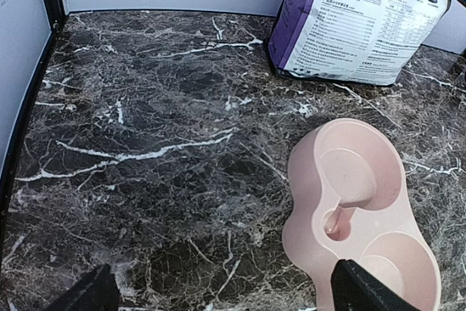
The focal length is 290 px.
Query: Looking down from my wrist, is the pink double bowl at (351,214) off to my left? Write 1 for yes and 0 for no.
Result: 0
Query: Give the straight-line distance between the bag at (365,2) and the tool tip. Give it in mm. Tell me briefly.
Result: The bag at (365,2) lies roughly 379 mm from the fingertips.
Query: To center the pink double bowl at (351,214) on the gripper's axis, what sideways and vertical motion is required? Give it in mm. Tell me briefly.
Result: Move the gripper 137 mm right and 111 mm down.
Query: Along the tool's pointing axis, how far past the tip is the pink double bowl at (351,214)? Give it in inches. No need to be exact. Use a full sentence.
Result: The fingertips would come level with the pink double bowl at (351,214) after a forward move of 6 in.
